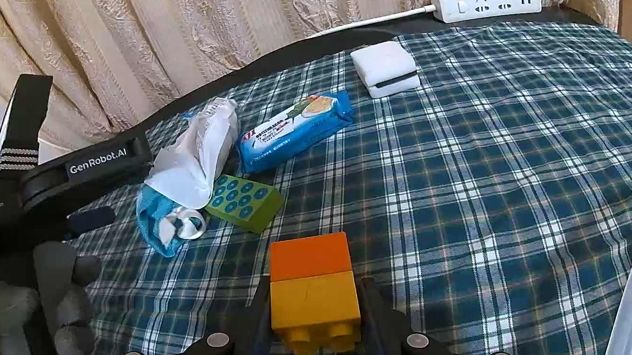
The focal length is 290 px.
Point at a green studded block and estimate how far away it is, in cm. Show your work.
Pixel: (244, 202)
Endpoints: (236, 225), (254, 182)
Size in pixels = sqrt((254 - 236)^2 + (225 - 182)^2) = 47 px
Actual size: about 3.1 cm
Distance from the camera = focal length * actual size / size in pixels = 290 * 3.1 / 47 = 19.1 cm
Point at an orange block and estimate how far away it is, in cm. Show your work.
Pixel: (311, 291)
Endpoints: (270, 302), (356, 289)
Size in pixels = sqrt((356 - 270)^2 + (302 - 289)^2) = 87 px
Actual size: about 3.2 cm
Distance from the camera = focal length * actual size / size in pixels = 290 * 3.2 / 87 = 10.7 cm
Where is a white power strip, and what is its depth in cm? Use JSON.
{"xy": [485, 3], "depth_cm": 27.7}
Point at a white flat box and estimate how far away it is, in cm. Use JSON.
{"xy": [386, 70], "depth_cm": 21.2}
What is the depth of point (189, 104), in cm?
42.0
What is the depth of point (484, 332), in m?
0.098
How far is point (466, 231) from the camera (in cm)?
13.0
